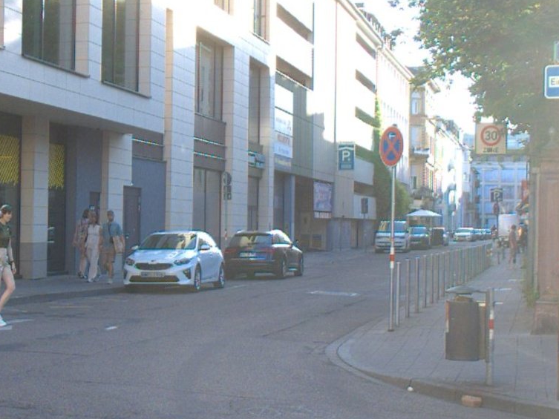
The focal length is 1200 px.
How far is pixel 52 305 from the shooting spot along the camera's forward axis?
2259 centimetres

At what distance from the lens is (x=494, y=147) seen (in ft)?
76.8

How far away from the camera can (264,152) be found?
5434 centimetres

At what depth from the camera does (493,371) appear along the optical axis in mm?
12704

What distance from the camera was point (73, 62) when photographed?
1136 inches

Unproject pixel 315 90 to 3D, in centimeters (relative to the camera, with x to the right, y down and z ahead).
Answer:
(191, -627, 6648)

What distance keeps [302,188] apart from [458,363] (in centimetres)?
5858

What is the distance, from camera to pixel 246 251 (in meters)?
36.5

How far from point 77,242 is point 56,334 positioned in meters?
15.0

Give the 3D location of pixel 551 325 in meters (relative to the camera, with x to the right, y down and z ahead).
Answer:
(3.74, 1.53, 17.21)

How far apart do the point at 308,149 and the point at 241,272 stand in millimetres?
27484

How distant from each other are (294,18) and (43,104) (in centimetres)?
3678

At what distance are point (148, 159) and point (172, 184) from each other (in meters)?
2.24

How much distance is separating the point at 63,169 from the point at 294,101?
98.4 feet

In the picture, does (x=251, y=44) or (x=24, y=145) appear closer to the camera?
(x=24, y=145)

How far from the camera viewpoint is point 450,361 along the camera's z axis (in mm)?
14715

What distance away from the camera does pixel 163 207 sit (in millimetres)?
39387

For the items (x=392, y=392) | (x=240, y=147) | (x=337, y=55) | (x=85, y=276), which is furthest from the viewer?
(x=337, y=55)

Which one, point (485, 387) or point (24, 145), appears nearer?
point (485, 387)

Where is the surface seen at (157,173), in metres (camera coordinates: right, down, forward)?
(-3.94, -1.12, 38.64)

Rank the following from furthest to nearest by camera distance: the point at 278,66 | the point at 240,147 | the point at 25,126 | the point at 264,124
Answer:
1. the point at 278,66
2. the point at 264,124
3. the point at 240,147
4. the point at 25,126

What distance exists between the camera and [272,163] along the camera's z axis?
180 ft
